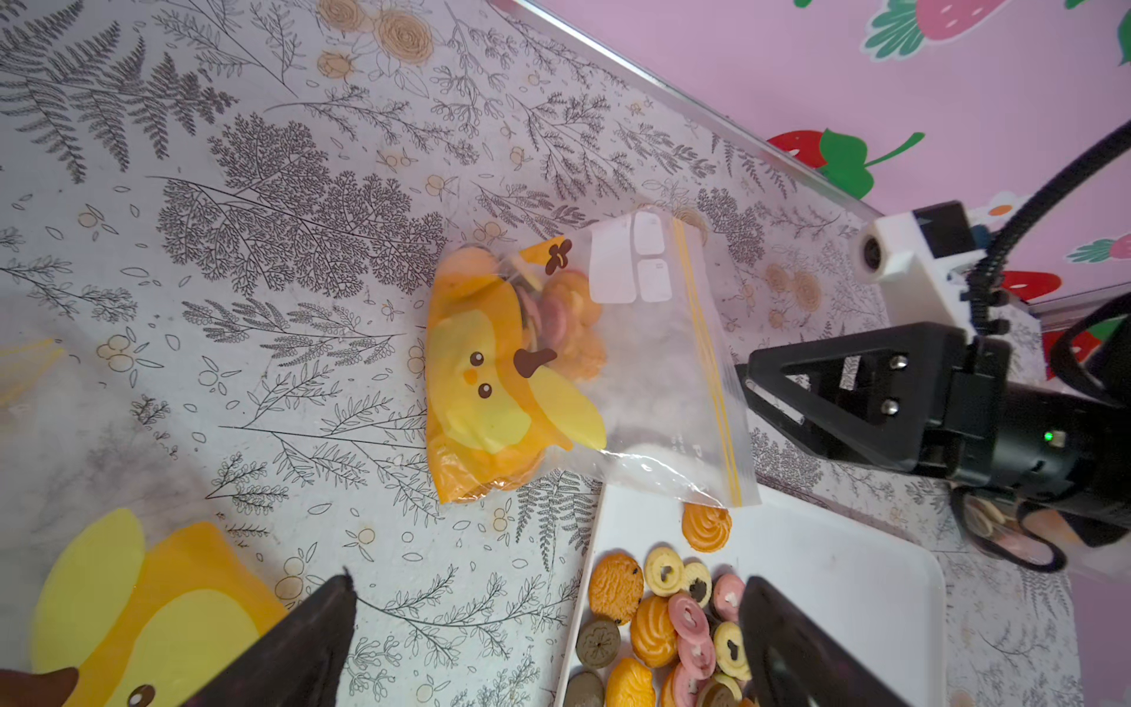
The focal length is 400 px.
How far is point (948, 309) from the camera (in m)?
0.188
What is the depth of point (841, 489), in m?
0.363
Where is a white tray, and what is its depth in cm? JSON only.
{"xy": [857, 578], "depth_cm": 34.9}
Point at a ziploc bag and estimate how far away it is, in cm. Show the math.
Pixel: (579, 369)
Opposite edges: (425, 361), (728, 355)
Apparent span = √((728 - 425)² + (361 - 355)²) = 303 px
Real span ≈ 17.9 cm
Distance from the camera = focal length × real span / apparent span = 400 × 17.9 / 303 = 23.6 cm
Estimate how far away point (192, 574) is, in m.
0.170
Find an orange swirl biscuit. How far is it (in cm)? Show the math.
Pixel: (704, 521)
Opposite edges: (682, 525), (730, 533)
Apparent span = √((730 - 682)² + (533 - 525)²) = 49 px
Real span ≈ 3.7 cm
Distance from the camera = focal length × real span / apparent span = 400 × 3.7 / 49 = 30.2 cm
